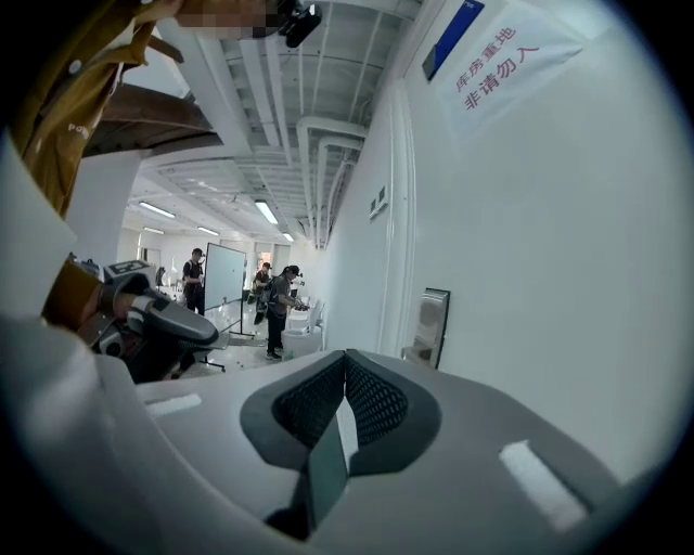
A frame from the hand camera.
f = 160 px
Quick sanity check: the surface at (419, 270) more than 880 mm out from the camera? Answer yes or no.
No
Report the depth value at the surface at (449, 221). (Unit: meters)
0.274 m
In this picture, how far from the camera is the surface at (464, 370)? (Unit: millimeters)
202 mm
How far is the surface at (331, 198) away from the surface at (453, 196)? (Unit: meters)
2.050 m
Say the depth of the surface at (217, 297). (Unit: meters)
1.951 m
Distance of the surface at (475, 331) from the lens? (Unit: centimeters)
20.0 cm
